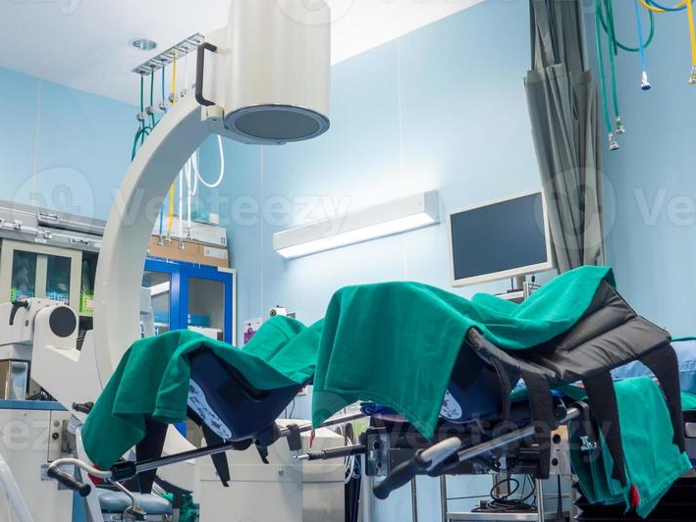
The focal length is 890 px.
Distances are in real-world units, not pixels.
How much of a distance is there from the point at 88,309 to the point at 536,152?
119 inches

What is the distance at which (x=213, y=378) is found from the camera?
1.86 metres

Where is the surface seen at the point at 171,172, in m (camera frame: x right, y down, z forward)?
(-0.52, -0.27, 2.66)

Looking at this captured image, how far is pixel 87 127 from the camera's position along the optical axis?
648 cm

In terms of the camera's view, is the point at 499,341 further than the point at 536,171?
No

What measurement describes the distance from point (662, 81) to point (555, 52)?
558 mm

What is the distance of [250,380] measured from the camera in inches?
72.4

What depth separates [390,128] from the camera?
19.0ft

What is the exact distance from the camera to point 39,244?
566 cm

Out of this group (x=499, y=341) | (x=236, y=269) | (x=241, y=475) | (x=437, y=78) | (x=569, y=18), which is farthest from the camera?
(x=236, y=269)

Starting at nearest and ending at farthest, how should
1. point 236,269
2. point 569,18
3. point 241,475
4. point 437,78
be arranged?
point 241,475 → point 569,18 → point 437,78 → point 236,269

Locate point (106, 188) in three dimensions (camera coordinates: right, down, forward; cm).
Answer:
(-174, -53, 649)

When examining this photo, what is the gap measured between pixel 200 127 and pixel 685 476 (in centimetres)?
159

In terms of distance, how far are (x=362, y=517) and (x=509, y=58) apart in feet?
9.08

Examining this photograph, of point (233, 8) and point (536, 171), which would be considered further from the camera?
point (536, 171)

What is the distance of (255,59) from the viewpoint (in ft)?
7.45

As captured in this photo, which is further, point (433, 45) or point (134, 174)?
point (433, 45)

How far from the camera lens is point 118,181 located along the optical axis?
6.49 m

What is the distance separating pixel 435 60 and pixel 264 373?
4078mm

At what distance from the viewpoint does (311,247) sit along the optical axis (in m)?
6.08

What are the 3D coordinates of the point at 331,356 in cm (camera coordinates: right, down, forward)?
(-3, 16, 150)

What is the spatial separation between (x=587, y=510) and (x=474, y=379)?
1073mm

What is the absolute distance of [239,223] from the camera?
679 centimetres
